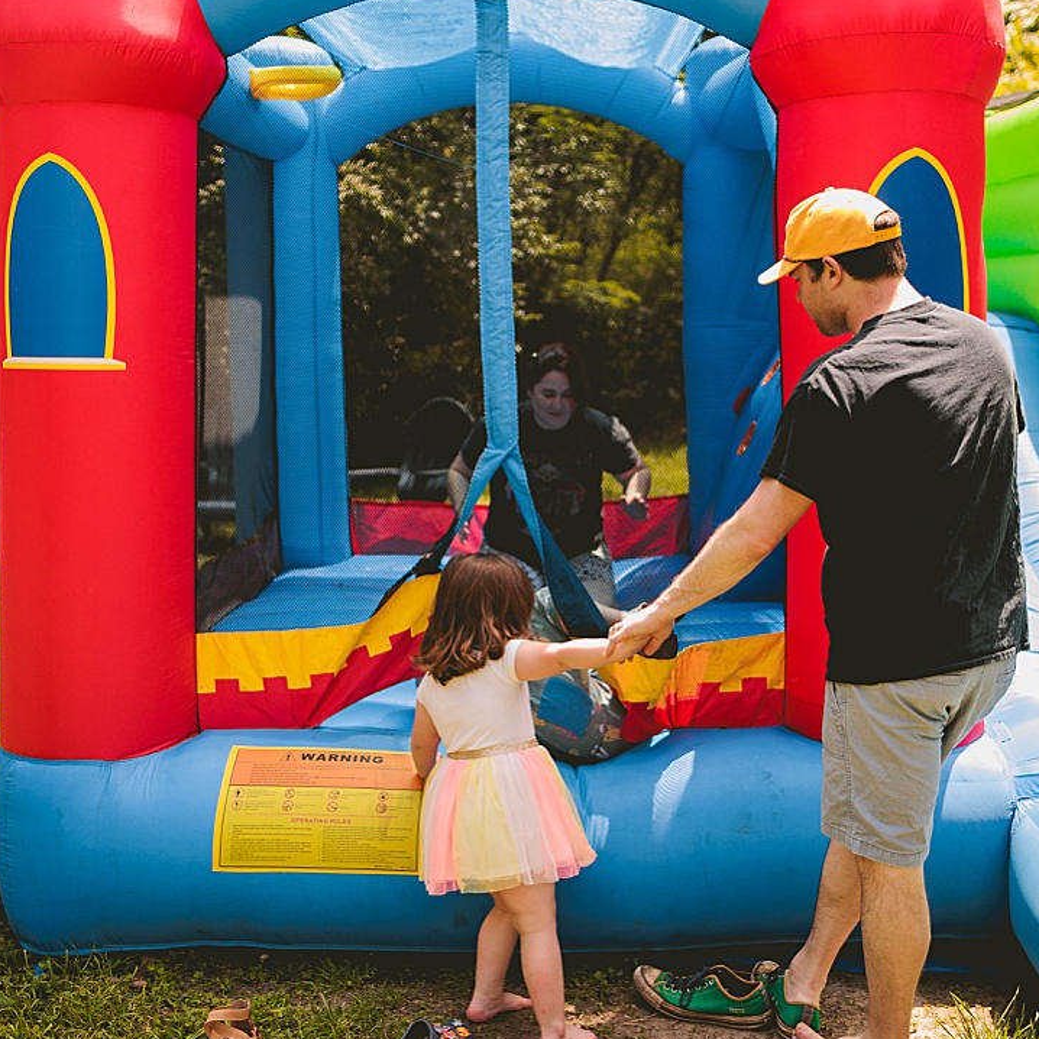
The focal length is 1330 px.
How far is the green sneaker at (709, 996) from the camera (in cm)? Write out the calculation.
Opposite edges: (633, 983), (765, 1000)
Real size across the view ≈ 29.4 cm
Size in the image = √((765 - 633)² + (1000 - 983)²) = 133 px
Distance = focal length × real size / size in the image = 1330 × 29.4 / 133 = 294.0 cm
